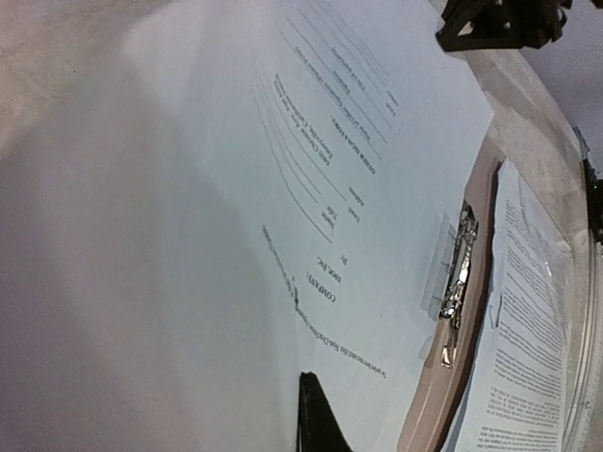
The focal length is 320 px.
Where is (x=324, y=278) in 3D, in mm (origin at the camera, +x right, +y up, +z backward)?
(13, -29, -163)

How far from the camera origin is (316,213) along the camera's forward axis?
17.2 centimetres

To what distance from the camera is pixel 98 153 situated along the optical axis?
13.2cm

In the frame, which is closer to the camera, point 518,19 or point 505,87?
point 518,19

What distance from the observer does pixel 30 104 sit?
121 millimetres

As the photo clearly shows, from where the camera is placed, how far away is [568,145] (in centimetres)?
45.5

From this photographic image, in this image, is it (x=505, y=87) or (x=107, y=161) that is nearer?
(x=107, y=161)

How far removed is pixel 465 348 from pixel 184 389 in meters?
0.180

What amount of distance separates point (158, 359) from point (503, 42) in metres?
0.316

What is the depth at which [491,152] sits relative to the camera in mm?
276

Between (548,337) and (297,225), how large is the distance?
29.1 cm

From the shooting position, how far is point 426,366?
17.1 centimetres

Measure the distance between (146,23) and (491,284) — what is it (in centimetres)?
30.6

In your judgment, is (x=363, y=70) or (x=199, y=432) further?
(x=363, y=70)

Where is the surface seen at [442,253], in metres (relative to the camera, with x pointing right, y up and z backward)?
(0.096, -0.022, -0.200)

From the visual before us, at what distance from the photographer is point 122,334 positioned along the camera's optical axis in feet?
0.387

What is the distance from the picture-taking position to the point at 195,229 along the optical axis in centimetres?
14.6
